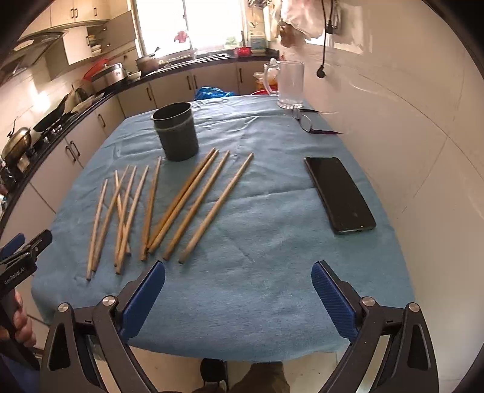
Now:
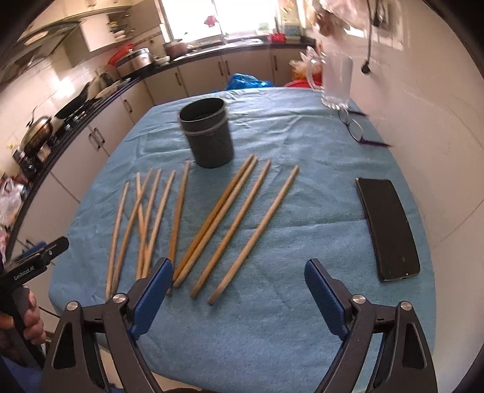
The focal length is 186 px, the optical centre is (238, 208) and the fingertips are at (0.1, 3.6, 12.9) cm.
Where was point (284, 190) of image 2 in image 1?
[241, 171]
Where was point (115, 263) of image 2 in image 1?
[96, 245]
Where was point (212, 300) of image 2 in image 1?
[181, 260]
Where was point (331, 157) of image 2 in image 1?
[283, 145]
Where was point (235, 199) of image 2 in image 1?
[199, 182]
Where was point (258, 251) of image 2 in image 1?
[220, 217]
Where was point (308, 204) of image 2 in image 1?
[262, 180]
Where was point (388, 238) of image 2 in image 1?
[337, 199]
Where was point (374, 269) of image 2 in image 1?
[327, 224]
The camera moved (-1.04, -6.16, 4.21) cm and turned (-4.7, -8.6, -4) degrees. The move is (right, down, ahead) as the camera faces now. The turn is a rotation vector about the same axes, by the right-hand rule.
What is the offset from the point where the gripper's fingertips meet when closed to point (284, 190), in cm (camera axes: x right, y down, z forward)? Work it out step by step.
In image 1: (241, 171)
Lens distortion: small
Corrected for the turn = (241, 171) rotated by (4.7, 8.6, 4) degrees = (273, 155)
Parallax in y = 155 - 190 = -35 px
Pixels from centre = 155 - 208 = -53 px
Depth = (focal length * move down - pixels from centre * move ahead) / parallax = (186 * (-6.16) - (-53) * 4.21) / (-35) = (-1145.76 - (-223.13)) / (-35) = -922.63 / (-35) = 26.4 cm
Right of the camera ~ 6.7 cm
Down from the camera ~ -2.7 cm
From the fingertips = (right, down, depth) - fingertips = (6.7, -2.7, 26.4) - (0.1, 3.6, 12.9) = (6.6, -6.3, 13.5) cm
If I closed now, would that point be between the fingertips? no
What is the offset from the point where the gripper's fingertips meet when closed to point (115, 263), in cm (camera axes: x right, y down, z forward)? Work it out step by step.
In image 1: (96, 245)
Lens distortion: too large to triangulate
Estimated depth ~ 23.5 cm
Right of the camera ~ -19.3 cm
Down from the camera ~ 8.6 cm
From the fingertips = (right, down, depth) - fingertips = (-19.3, 8.6, 23.5) - (0.1, 3.6, 12.9) = (-19.4, 5.0, 10.6) cm
If I closed now, would that point be between the fingertips? no
